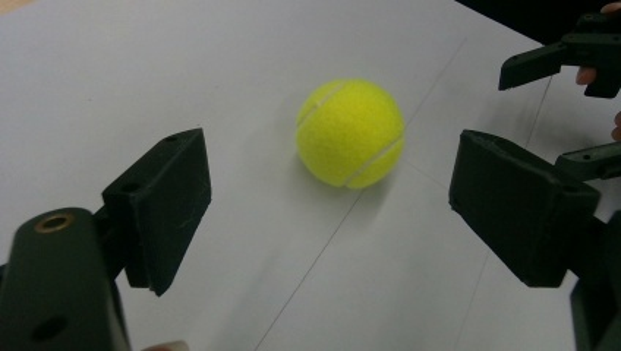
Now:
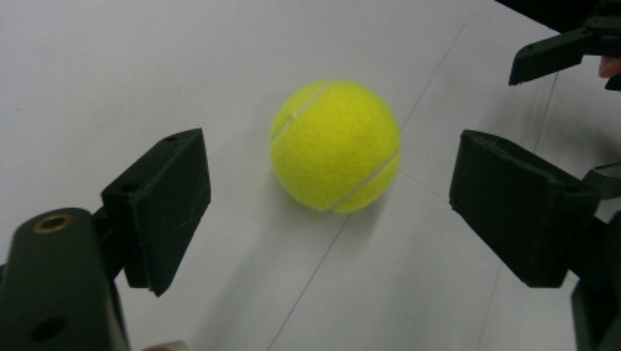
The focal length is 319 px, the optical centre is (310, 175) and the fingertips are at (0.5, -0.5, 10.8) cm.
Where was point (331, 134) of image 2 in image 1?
[347, 118]
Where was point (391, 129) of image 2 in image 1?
[396, 117]
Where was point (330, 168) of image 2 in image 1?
[346, 146]
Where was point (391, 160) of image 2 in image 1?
[396, 141]
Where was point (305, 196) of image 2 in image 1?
[324, 171]
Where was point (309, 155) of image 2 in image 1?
[330, 135]
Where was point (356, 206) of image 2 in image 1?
[367, 182]
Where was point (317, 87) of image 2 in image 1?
[336, 82]
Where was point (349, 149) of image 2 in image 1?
[362, 130]
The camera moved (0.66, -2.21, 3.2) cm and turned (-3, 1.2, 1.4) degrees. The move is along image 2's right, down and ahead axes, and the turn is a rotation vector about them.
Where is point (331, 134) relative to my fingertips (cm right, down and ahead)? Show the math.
In image 1: (347, 118)
Lens distortion: small
Corrected for the turn = (347, 118) rotated by (3, -1.2, -1.4) degrees = (339, 100)
Shift in y = 100 - 134 = -34 px
Pixels from centre = 100 - 175 = -75 px
Depth = (focal length · move down - pixels from centre · move ahead) / shift = (319 · (-2.21) - (-75) · 3.2) / (-34) = (-704.99 - (-240)) / (-34) = -464.99 / (-34) = 13.7 cm
Right of the camera = (x - centre x) · depth / focal length = (331 - 310) · 13.7 / 319 = 0.9 cm
Down from the camera = (y - centre y) · depth / focal length = (134 - 175) · 13.7 / 319 = -1.8 cm
Offset = (right, down, depth) - fingertips = (0.9, -1.8, 13.7) - (0.5, -0.5, 10.8) = (0.4, -1.3, 2.9) cm
Would closing now pinch that exact spot? no
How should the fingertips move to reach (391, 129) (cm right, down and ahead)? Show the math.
In image 1: (396, 117)
Lens distortion: small
Corrected for the turn = (396, 117) rotated by (3, -1.2, -1.4) degrees = (388, 98)
Shift in y = 98 - 129 = -31 px
Pixels from centre = 98 - 175 = -77 px
Depth = (focal length · move down - pixels from centre · move ahead) / shift = (319 · (-2.21) - (-77) · 3.2) / (-31) = (-704.99 - (-246.4)) / (-31) = -458.59 / (-31) = 14.8 cm
Right of the camera = (x - centre x) · depth / focal length = (391 - 310) · 14.8 / 319 = 3.8 cm
Down from the camera = (y - centre y) · depth / focal length = (129 - 175) · 14.8 / 319 = -2.1 cm
Offset = (right, down, depth) - fingertips = (3.8, -2.1, 14.8) - (0.5, -0.5, 10.8) = (3.3, -1.6, 4.0) cm
Would closing now pinch that exact spot? no
